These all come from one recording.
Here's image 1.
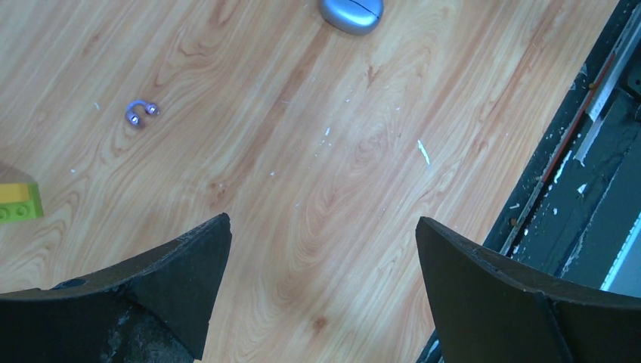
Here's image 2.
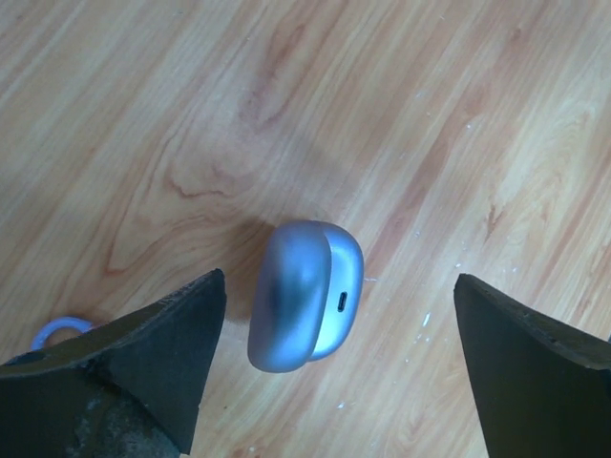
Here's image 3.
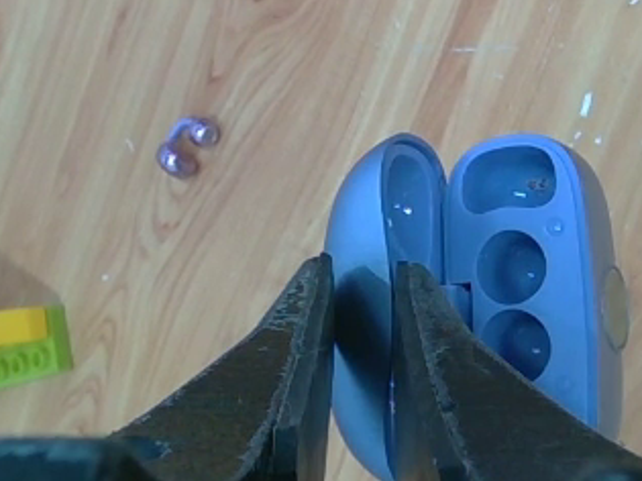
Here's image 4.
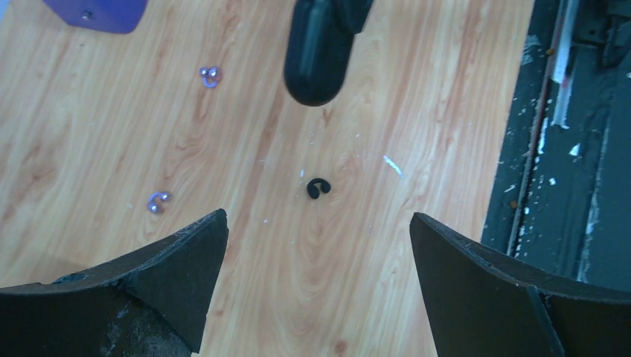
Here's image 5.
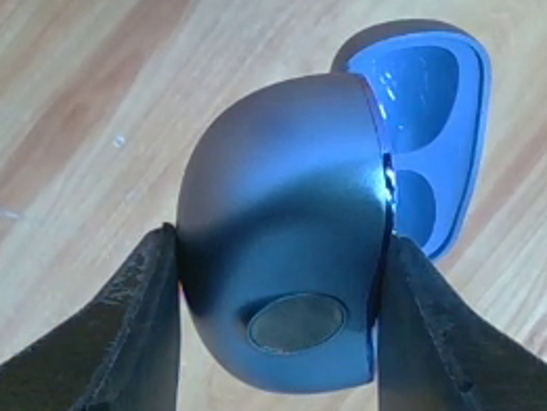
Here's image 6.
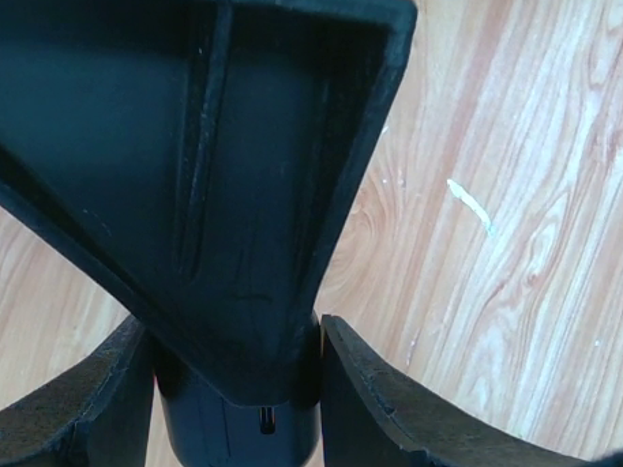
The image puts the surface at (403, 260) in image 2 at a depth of 22.6 centimeters.
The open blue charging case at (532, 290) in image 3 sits 15.6 centimeters from the camera.
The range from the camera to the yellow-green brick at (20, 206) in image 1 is 28.4 centimeters.
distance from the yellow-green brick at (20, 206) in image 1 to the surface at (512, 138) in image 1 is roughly 48.9 centimeters
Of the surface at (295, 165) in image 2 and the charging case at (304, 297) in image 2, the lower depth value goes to the charging case at (304, 297) in image 2.
